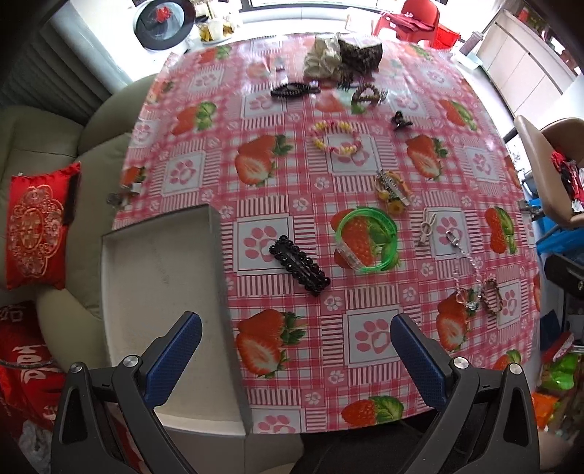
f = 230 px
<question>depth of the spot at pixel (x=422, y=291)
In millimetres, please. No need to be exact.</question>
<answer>247 mm</answer>
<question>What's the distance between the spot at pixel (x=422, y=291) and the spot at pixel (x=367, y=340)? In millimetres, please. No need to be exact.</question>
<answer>91 mm</answer>
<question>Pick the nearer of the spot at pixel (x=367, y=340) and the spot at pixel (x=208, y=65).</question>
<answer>the spot at pixel (x=367, y=340)</answer>
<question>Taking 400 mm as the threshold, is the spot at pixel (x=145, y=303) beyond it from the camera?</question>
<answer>nope</answer>
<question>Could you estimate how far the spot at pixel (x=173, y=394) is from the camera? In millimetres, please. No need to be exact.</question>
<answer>234 mm</answer>
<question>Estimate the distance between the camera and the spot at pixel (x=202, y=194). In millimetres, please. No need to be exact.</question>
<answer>291 mm</answer>
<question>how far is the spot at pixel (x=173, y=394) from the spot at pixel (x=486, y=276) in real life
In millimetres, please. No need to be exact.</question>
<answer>481 mm</answer>
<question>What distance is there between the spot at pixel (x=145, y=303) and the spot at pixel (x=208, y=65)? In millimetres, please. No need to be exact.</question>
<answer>507 mm</answer>
